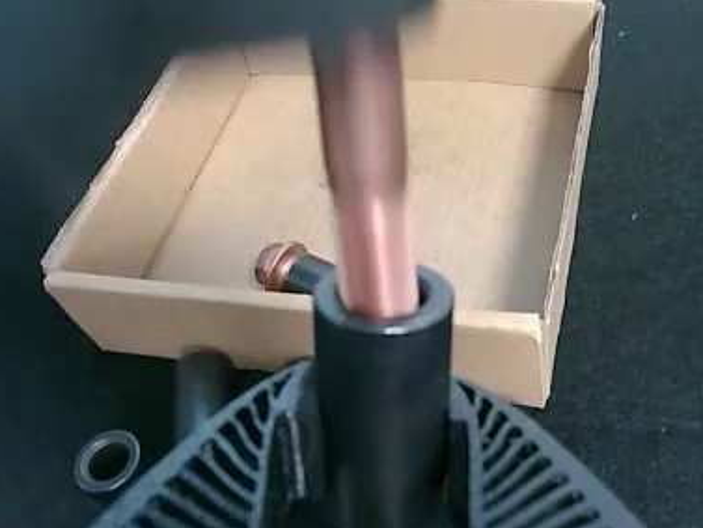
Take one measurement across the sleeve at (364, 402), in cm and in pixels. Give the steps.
Real span ≈ 1.8 cm
Edge pixels: (317, 401), (445, 404)
Apparent span = √((445 − 317)² + (404 − 401)²) = 128 px
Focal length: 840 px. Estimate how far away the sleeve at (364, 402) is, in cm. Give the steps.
Distance = focal length × real span ÷ apparent span = 840 × 1.8 ÷ 128 = 11.8 cm
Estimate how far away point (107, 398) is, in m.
0.287
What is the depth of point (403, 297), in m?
0.110
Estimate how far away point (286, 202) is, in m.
0.318
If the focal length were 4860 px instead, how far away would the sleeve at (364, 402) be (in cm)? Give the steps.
Distance = focal length × real span ÷ apparent span = 4860 × 1.8 ÷ 128 = 68.3 cm
